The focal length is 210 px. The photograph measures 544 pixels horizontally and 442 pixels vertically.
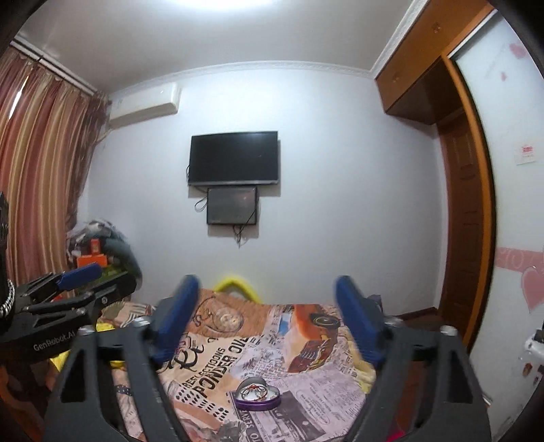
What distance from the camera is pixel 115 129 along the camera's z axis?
1.710 meters

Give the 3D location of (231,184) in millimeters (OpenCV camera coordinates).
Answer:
(-260, -313, 1587)

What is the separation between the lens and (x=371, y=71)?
5.064ft

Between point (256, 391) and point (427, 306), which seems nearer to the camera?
point (256, 391)

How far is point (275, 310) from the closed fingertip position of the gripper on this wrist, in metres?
0.967

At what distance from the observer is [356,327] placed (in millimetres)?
108

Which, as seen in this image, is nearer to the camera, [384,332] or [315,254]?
[384,332]

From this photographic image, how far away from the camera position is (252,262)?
164.7 cm

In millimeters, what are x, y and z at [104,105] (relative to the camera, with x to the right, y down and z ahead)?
(-1866, -1388, 1607)

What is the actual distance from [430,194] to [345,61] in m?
1.561

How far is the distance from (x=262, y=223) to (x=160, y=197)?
0.930m

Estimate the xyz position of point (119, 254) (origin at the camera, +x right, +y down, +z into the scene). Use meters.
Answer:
(-1.237, 0.253, 1.464)

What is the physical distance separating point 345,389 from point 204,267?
1.475 meters

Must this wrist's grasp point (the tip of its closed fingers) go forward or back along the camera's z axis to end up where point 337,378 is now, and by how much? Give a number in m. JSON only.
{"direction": "forward", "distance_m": 0.284}

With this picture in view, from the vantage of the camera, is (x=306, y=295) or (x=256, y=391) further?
(x=306, y=295)

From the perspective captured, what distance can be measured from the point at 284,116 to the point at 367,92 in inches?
36.54

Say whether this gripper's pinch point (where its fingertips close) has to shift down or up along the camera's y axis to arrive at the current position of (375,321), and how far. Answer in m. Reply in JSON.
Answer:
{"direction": "down", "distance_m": 0.019}

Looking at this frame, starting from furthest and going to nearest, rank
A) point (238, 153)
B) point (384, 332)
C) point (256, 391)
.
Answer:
point (238, 153) > point (256, 391) > point (384, 332)

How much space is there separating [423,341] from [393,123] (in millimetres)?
2189

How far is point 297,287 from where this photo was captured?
5.359 ft

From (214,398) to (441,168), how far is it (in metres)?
2.464

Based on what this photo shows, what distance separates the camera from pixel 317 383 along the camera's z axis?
401 millimetres

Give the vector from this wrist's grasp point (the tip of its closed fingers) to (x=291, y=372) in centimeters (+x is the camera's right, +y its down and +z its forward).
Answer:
(7.2, 36.9, 34.5)

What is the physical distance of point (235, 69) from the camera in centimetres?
164.5

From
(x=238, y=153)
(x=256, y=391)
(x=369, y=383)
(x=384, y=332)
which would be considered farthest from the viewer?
(x=238, y=153)

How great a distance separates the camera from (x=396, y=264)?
1.602m

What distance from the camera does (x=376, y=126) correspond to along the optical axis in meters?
1.600
